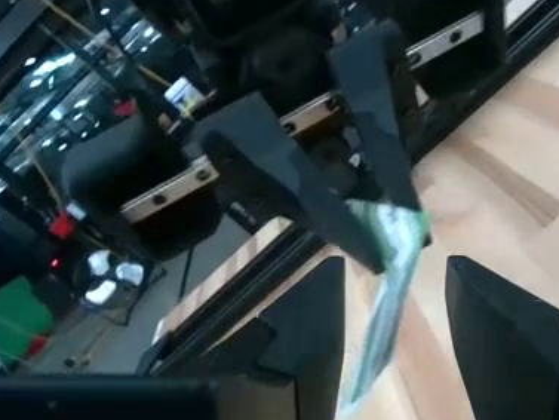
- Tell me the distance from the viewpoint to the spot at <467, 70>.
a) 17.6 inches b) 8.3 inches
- b) 8.3 inches
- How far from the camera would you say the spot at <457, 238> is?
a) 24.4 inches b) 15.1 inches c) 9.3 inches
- b) 15.1 inches
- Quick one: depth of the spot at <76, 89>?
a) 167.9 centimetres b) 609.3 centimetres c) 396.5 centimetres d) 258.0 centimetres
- c) 396.5 centimetres
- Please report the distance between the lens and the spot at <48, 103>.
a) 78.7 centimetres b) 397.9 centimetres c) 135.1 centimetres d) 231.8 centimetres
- b) 397.9 centimetres
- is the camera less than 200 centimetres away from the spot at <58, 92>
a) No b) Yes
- a) No
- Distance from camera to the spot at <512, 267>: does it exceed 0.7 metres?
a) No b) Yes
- a) No
